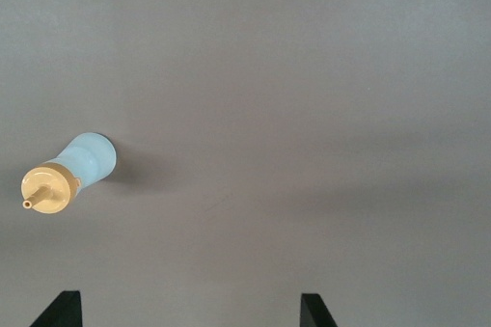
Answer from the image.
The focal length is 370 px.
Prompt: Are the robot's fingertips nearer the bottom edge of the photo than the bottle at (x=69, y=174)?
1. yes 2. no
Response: 1. yes

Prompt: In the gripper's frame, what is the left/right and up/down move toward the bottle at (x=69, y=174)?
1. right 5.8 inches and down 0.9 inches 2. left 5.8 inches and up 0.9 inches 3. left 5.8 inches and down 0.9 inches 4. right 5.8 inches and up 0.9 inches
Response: 2. left 5.8 inches and up 0.9 inches

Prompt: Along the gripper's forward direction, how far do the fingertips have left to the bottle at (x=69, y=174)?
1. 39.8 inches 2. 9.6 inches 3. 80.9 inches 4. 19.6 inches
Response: 2. 9.6 inches

